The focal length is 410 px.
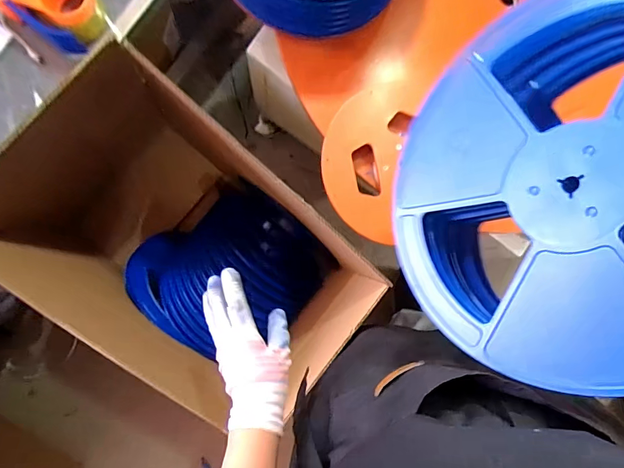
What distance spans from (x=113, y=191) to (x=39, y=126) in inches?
10.06

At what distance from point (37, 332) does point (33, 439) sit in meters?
0.328

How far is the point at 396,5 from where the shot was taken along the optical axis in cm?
74.6

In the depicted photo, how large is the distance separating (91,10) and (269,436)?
0.731m

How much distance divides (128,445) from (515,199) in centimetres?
150.6

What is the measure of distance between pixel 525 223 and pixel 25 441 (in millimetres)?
1433

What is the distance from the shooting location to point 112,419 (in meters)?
1.301

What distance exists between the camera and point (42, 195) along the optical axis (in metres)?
0.833

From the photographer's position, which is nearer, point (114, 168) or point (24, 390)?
point (114, 168)

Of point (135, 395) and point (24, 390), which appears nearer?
point (24, 390)

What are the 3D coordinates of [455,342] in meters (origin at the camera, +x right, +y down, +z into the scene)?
(0.135, 0.102, 0.365)

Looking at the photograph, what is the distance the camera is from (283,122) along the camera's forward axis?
102.5 centimetres

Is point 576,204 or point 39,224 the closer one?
point 576,204

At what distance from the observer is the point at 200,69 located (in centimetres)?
114.7

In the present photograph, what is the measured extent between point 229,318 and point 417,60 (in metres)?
0.584

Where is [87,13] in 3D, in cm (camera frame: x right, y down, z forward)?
(-35.6, -34.9, 74.4)

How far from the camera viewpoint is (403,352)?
50.7 cm

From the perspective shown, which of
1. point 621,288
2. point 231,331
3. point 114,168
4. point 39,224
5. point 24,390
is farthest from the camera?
point 24,390

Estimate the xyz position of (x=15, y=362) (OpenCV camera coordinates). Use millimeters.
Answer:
(-788, 353, 1142)

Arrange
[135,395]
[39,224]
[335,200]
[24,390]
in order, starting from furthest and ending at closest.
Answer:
[135,395] → [24,390] → [39,224] → [335,200]

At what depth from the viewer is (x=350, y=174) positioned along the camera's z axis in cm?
70.5

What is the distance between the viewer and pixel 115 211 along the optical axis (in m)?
1.045

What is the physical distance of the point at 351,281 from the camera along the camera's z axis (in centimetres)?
90.3
